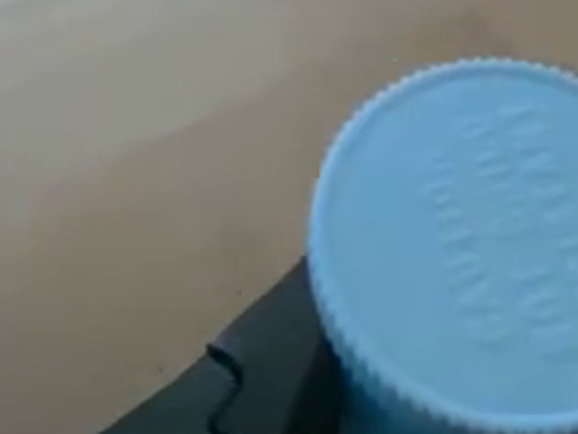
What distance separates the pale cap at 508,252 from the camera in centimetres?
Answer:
6.4 cm
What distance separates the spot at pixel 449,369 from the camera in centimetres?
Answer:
6.2 cm
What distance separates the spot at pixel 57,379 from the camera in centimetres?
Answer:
10.2 cm
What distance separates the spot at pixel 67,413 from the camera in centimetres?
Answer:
10.0 cm
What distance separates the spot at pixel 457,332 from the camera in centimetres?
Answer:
6.2 cm
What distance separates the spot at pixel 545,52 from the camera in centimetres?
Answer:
11.7 cm
